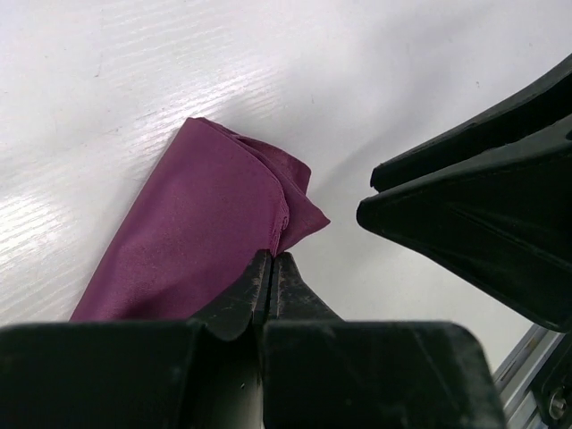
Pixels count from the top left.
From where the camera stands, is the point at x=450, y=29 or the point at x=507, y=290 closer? point at x=507, y=290
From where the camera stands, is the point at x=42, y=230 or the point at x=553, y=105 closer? point at x=553, y=105
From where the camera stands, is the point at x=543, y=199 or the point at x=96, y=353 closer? point at x=96, y=353
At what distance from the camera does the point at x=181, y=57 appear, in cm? 17.8
